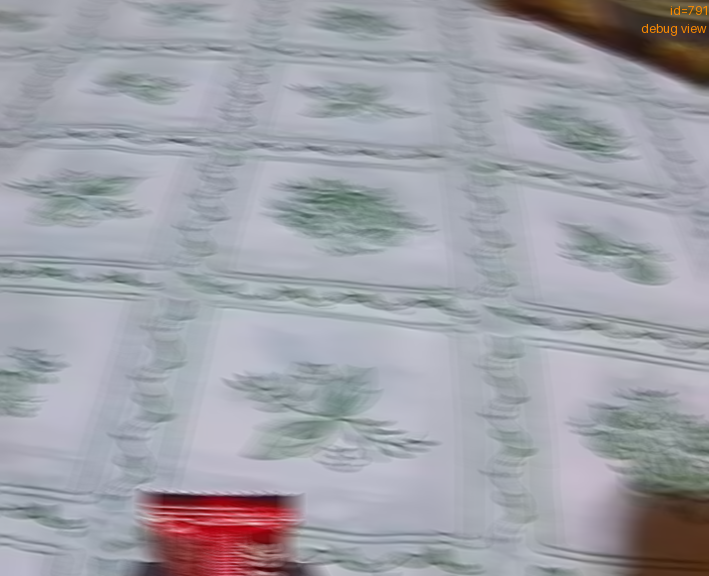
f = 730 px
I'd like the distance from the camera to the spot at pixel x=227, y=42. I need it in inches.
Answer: 14.5 in
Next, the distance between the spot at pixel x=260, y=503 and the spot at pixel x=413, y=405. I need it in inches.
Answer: 3.0 in
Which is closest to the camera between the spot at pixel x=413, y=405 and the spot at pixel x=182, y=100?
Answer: the spot at pixel x=413, y=405
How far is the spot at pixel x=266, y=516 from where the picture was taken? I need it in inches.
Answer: 5.4 in
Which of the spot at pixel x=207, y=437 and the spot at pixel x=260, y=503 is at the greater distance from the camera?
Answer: the spot at pixel x=207, y=437
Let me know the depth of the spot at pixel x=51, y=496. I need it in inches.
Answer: 6.9 in
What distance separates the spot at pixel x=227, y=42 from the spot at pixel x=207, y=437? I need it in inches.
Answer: 9.6 in
